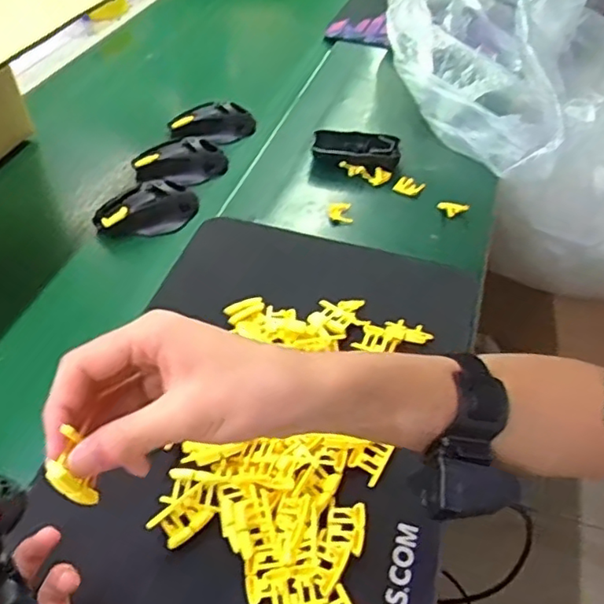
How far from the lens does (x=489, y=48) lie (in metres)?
1.00

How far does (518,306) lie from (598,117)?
46.9 centimetres

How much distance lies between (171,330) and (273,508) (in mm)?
181

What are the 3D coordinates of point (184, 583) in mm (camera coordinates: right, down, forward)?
(-84, 200, 423)

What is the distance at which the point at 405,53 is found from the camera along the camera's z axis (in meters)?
0.85

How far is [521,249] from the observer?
39.60 inches

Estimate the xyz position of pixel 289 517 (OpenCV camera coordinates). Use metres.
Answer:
(-0.009, 0.152, 0.417)

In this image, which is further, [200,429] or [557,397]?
[557,397]

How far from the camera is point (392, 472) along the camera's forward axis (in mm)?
454

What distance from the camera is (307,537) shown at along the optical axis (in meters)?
0.41

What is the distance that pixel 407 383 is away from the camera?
1.143 feet

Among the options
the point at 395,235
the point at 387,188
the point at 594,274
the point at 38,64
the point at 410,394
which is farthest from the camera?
the point at 38,64

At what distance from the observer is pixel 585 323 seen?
5.300 ft

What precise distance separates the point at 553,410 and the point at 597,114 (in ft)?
1.76

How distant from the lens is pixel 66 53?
114.3cm

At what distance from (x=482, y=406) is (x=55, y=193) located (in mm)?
659

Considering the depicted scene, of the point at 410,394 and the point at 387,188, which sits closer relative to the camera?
the point at 410,394

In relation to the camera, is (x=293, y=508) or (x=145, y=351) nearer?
(x=145, y=351)

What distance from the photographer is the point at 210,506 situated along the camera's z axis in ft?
1.41

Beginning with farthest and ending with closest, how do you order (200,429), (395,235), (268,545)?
(395,235), (268,545), (200,429)

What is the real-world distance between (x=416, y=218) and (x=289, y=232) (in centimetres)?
15.2

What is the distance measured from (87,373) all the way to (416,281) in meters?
0.44

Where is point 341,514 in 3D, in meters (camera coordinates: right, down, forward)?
(0.029, 0.153, 0.429)
